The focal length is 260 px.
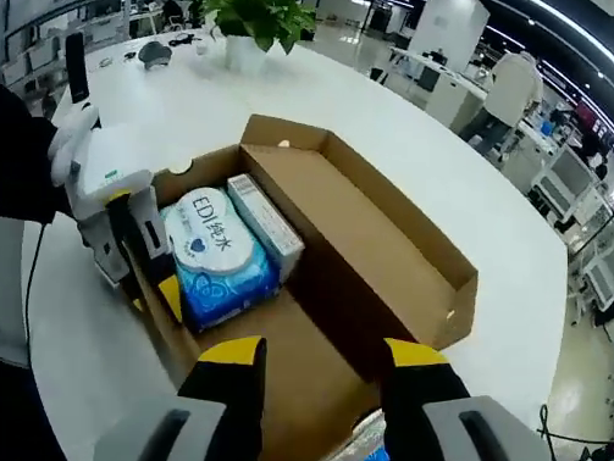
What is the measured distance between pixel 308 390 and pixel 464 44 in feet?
20.43

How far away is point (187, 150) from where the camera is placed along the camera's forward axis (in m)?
0.40

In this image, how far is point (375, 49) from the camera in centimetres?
461.8

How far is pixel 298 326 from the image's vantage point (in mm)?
260

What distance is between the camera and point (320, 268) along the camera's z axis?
0.25 m

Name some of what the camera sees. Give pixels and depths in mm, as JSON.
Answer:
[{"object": "open brown cardboard shoe box", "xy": [393, 239], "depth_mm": 299}, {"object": "slim white packet", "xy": [266, 227], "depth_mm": 251}, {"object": "white table", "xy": [198, 111], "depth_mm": 490}, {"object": "potted plant", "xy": [259, 11], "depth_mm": 519}]

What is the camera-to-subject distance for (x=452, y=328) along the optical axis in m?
0.19

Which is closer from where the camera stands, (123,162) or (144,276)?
(144,276)

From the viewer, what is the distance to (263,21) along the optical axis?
1.803 ft

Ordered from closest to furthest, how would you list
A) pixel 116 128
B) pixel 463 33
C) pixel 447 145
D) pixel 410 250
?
pixel 410 250
pixel 116 128
pixel 447 145
pixel 463 33

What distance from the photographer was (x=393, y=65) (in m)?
4.07

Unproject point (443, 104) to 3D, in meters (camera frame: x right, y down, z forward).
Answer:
(1.597, -1.487, 2.454)

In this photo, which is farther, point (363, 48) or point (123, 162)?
point (363, 48)

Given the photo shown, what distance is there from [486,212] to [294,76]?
708 millimetres

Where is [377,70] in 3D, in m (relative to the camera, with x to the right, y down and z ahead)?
(1.037, -2.392, 3.193)

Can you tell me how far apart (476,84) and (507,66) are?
2863mm

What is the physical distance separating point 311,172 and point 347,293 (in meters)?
0.16

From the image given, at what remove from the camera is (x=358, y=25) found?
4.83 metres
